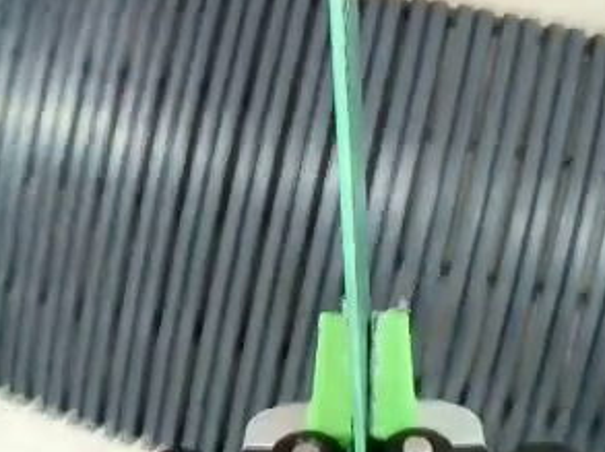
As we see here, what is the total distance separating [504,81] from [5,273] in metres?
0.199

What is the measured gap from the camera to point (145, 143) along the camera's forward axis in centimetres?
26.3

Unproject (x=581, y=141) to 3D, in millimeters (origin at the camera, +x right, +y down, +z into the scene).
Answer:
(92, -27, 235)

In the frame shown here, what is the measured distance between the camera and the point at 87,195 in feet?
0.883

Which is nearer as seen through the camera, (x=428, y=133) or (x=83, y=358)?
(x=428, y=133)

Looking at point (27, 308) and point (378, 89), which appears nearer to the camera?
point (378, 89)

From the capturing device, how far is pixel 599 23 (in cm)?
25.1

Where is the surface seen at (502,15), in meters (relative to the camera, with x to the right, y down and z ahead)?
(0.072, -0.076, 0.257)

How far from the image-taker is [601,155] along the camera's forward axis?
0.234 meters

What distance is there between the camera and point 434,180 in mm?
244

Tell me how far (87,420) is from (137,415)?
0.021 metres

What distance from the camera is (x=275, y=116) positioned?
0.831 ft

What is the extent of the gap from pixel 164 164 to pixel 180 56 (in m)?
0.038

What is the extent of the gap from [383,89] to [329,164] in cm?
3.1

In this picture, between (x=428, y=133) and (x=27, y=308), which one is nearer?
(x=428, y=133)

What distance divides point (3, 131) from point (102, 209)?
0.171ft

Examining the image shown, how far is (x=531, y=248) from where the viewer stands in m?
0.240

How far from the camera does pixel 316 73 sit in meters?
0.250

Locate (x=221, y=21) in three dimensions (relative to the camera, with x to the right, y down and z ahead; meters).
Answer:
(-0.029, -0.072, 0.258)

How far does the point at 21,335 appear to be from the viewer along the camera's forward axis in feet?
0.918

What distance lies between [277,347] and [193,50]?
0.357ft
